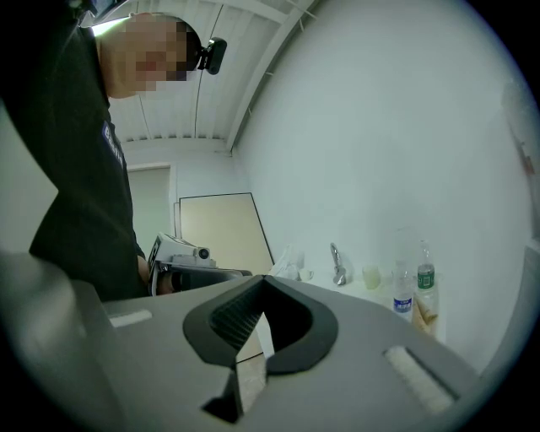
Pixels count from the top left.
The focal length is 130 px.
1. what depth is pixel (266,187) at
About 53 inches.
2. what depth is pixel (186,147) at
About 66 inches.
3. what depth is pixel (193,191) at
About 63 inches.
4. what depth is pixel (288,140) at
About 39 inches.
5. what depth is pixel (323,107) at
About 25 inches.
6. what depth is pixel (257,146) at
About 56 inches.
